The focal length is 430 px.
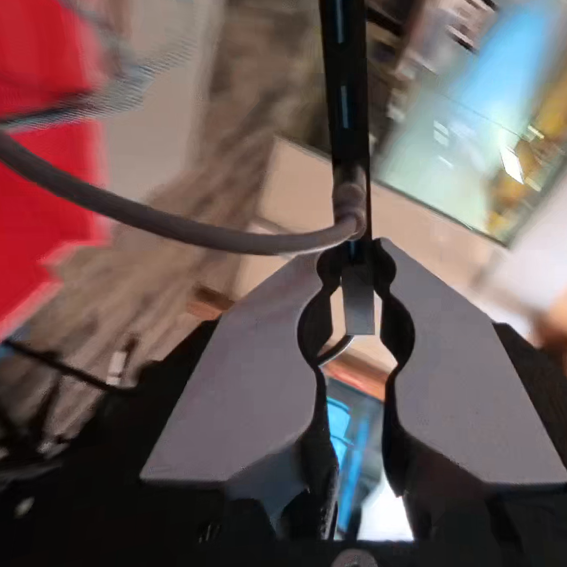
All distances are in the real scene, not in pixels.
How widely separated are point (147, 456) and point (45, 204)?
0.206 m

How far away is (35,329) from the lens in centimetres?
188.0

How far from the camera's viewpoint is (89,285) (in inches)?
82.86

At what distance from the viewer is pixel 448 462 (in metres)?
0.063

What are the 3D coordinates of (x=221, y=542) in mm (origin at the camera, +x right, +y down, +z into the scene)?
(-7, 34, 60)

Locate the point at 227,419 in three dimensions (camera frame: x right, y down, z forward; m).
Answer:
(-0.008, 0.023, 0.077)

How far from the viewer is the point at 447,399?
0.240 ft

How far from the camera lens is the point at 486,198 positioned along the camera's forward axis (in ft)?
12.140

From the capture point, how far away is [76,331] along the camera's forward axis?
220.5cm

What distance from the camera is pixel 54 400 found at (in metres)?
1.948

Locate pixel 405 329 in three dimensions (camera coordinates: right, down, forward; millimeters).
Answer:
(28, 10, 94)

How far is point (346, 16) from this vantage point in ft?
0.322

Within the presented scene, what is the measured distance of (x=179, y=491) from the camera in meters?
0.067
